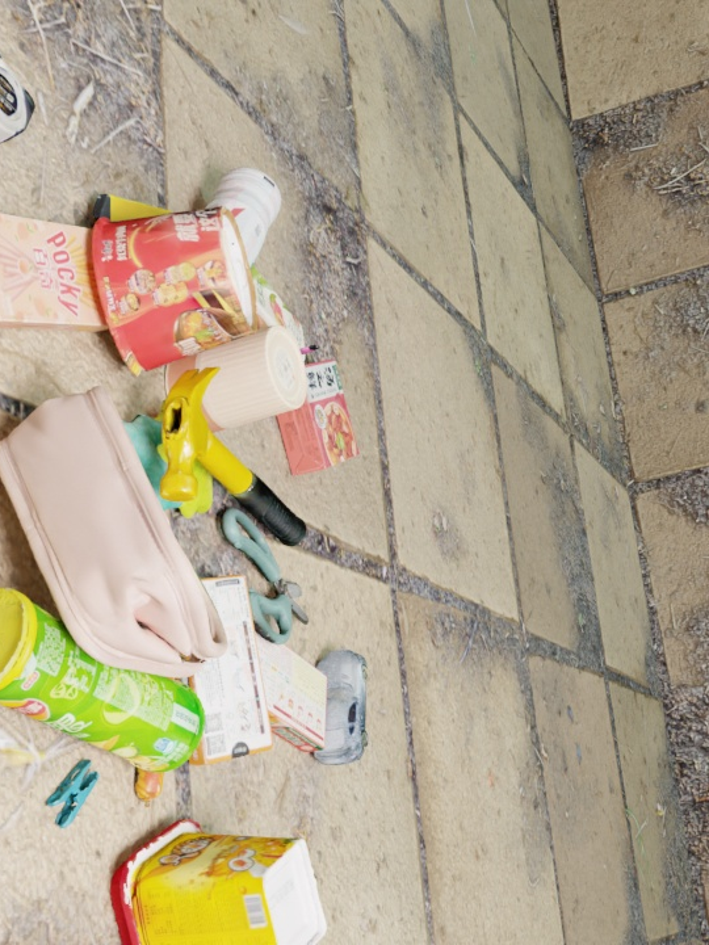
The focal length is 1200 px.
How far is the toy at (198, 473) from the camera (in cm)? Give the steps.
Edges: (158, 444), (208, 512)
Physical size ≈ 7.5 cm
Size in pixels = √((208 − 158)² + (512 − 444)²) = 84 px
Distance = focal length × physical size / size in pixels = 1200 × 7.5 / 84 = 107.1 cm
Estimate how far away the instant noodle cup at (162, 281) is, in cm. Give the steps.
Edges: (168, 213), (167, 364)
Physical size ≈ 12.7 cm
Size in pixels = √((168 − 167)² + (364 − 213)²) = 151 px
Distance = focal length × physical size / size in pixels = 1200 × 12.7 / 151 = 100.9 cm
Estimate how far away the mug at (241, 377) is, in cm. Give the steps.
Edges: (168, 387), (299, 342)
Physical size ≈ 12.7 cm
Size in pixels = √((299 − 168)² + (387 − 342)²) = 139 px
Distance = focal length × physical size / size in pixels = 1200 × 12.7 / 139 = 109.6 cm
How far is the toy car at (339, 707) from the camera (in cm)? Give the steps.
Edges: (343, 649), (339, 765)
Physical size ≈ 11.5 cm
Size in pixels = √((343 − 339)² + (765 − 649)²) = 116 px
Distance = focal length × physical size / size in pixels = 1200 × 11.5 / 116 = 119.0 cm
